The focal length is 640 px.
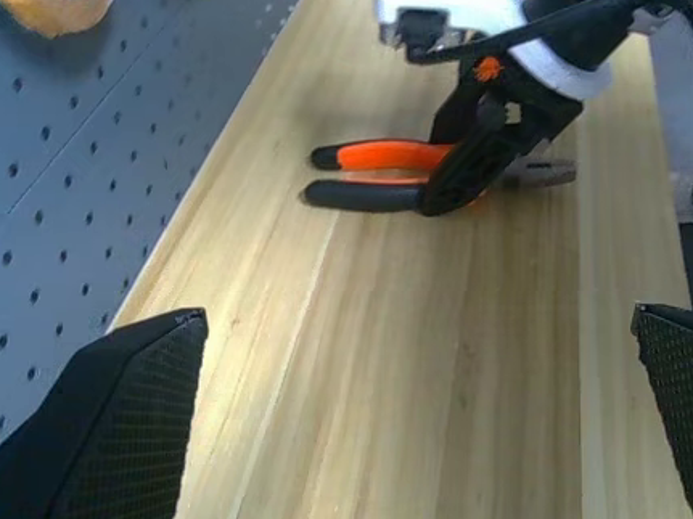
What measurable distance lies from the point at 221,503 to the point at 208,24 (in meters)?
0.272

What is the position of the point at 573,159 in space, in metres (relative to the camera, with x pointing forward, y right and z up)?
(0.377, 0.136, 0.060)

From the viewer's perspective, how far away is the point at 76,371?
77 millimetres

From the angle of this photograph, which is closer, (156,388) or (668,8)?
(156,388)

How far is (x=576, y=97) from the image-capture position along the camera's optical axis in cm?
28.2

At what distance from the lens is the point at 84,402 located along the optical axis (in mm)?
70

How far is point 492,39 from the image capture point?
260mm

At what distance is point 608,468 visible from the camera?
25.0 cm

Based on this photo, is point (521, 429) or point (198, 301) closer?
point (521, 429)

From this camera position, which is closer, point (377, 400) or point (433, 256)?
point (377, 400)

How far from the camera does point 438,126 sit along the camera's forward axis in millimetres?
378

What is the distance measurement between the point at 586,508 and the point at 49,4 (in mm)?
276

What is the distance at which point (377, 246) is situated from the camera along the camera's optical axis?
343 millimetres

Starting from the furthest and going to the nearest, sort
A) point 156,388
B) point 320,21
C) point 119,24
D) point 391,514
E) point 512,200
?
point 320,21, point 512,200, point 119,24, point 391,514, point 156,388

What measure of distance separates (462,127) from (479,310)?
0.377ft

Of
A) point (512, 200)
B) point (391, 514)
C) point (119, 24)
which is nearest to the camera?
point (391, 514)

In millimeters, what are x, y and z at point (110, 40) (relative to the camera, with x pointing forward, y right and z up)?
(291, -107, 99)

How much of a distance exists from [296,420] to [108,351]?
0.677ft

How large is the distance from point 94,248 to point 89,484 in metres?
0.250

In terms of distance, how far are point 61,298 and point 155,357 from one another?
218 millimetres

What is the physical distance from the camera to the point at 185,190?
37.6 centimetres

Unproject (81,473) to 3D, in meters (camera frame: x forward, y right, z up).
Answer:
(0.063, -0.026, -0.021)

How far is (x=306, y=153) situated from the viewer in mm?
398
